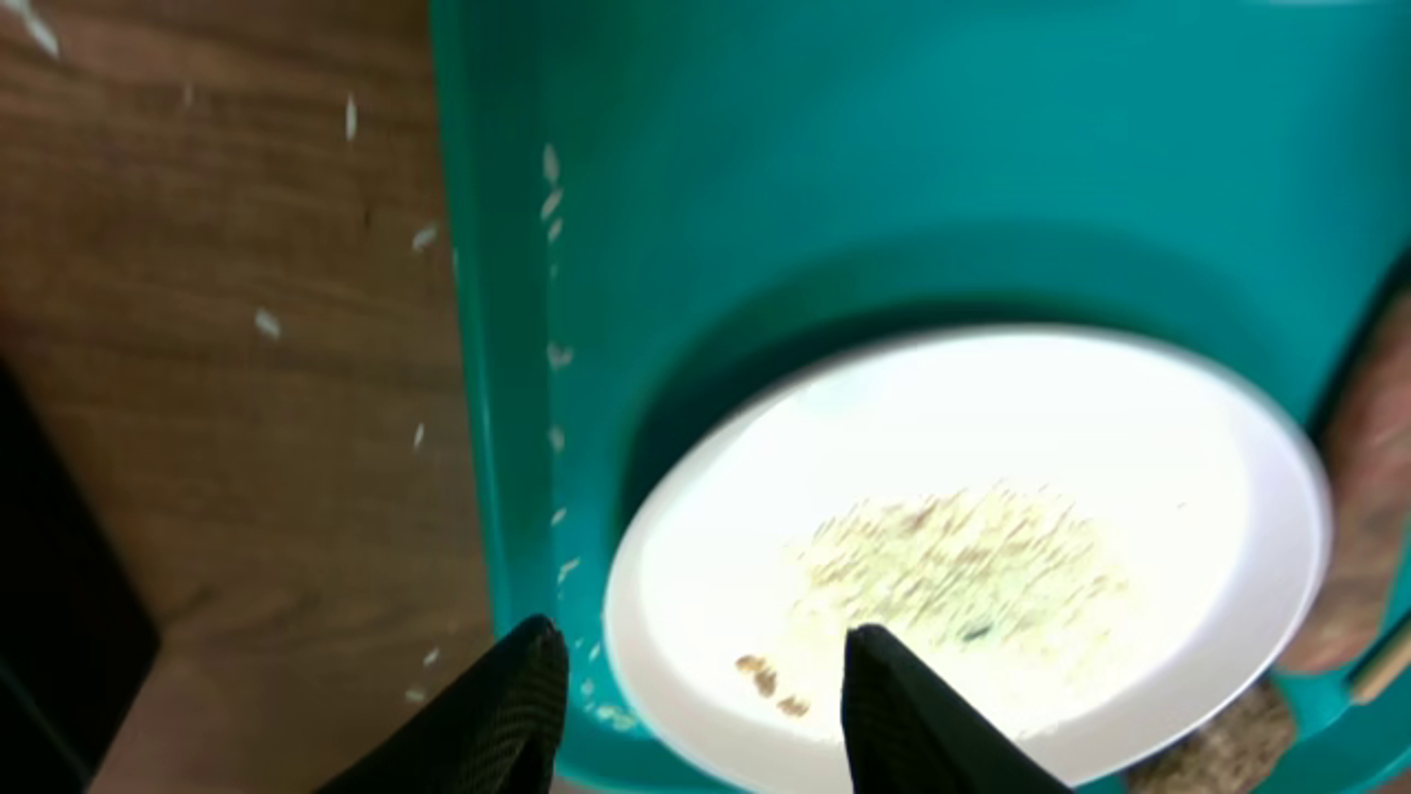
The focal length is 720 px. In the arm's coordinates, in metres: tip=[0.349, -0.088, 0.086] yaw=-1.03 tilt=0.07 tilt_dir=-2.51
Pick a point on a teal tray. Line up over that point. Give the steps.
Teal tray: pixel (874, 168)
Where the gripper would land: (703, 349)
Gap right in the picture ≈ 0.036 m
Gap up in the picture ≈ 0.044 m
Picture right, in the arm's axes = (cos(yaw), sin(yaw)) = (cos(-1.03), sin(-1.03)) = (0.515, -0.857)
Picture up, in the arm's axes = (-sin(yaw), cos(yaw)) = (0.857, 0.515)
Move = gap right * picture right + gap up * picture up = 0.036 * (0.515, -0.857) + 0.044 * (0.857, 0.515) = (0.056, -0.008) m
Target = tip + move = (0.349, -0.088) + (0.056, -0.008) = (0.405, -0.096) m
Length of the move = sqrt(0.056^2 + (-0.008)^2) = 0.057 m
Already lined up (within 0.02 m)? 0.057 >= 0.02, so no
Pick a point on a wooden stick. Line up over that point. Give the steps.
Wooden stick: pixel (1374, 676)
Where the gripper would land: (703, 349)
Gap right in the picture ≈ 0.224 m
Gap up in the picture ≈ -0.118 m
Picture right, in the arm's axes = (cos(yaw), sin(yaw)) = (cos(-1.03), sin(-1.03)) = (0.515, -0.857)
Picture up, in the arm's axes = (-sin(yaw), cos(yaw)) = (0.857, 0.515)
Move = gap right * picture right + gap up * picture up = 0.224 * (0.515, -0.857) + (-0.118) * (0.857, 0.515) = (0.014, -0.253) m
Target = tip + move = (0.349, -0.088) + (0.014, -0.253) = (0.363, -0.341) m
Length of the move = sqrt(0.014^2 + (-0.253)^2) = 0.253 m
Already lined up (within 0.02 m)? 0.253 >= 0.02, so no
